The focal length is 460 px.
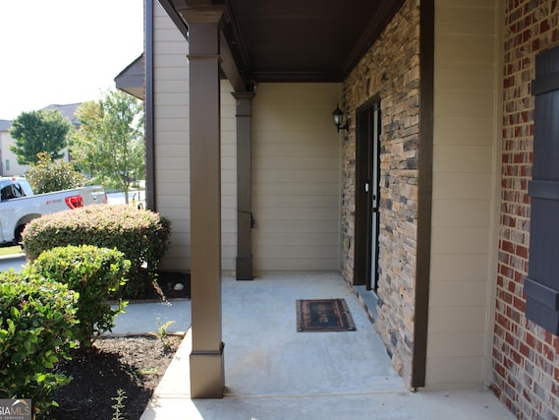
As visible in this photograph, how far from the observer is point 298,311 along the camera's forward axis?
15.7 ft

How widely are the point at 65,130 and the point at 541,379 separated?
3504cm

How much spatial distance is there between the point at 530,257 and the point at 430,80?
1.20m

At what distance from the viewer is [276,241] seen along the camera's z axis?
6446mm

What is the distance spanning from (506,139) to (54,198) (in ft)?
28.0

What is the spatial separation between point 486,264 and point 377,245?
76.8 inches

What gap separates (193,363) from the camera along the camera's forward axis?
9.90 ft

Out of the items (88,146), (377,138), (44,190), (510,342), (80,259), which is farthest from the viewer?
(88,146)

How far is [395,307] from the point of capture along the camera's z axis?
3.41 meters

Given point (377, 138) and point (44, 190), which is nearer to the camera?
point (377, 138)

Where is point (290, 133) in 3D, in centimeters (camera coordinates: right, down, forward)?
(15, -107, 635)

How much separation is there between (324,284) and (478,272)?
303cm

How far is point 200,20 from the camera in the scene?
116 inches

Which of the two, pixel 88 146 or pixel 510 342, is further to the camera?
pixel 88 146

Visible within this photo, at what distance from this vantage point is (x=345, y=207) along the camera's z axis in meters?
6.04

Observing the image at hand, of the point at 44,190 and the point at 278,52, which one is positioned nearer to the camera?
the point at 278,52

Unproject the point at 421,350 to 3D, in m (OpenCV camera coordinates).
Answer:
(0.93, 0.92, 2.96)

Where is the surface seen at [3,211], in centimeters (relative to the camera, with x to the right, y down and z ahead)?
(-526, 4, 872)

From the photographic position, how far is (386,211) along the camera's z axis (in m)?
3.71

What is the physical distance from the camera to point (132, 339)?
4.00 m

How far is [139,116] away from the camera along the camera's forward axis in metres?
16.0

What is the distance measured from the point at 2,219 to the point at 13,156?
37136 millimetres

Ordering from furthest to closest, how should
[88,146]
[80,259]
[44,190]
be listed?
[88,146]
[44,190]
[80,259]
